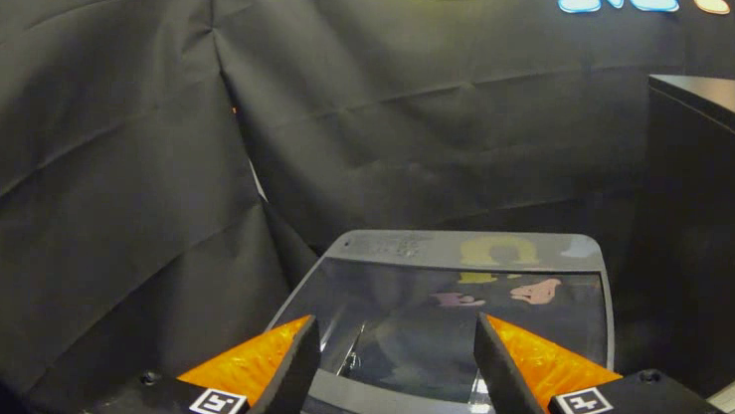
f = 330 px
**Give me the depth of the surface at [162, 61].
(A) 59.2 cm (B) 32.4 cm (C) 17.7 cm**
A

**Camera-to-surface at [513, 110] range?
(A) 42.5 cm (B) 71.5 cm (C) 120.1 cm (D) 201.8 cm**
B

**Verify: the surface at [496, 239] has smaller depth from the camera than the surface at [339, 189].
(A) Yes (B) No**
A

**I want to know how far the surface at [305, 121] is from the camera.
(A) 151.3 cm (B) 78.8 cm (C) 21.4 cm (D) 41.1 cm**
B

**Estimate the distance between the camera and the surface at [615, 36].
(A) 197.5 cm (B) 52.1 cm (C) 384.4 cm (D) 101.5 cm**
B

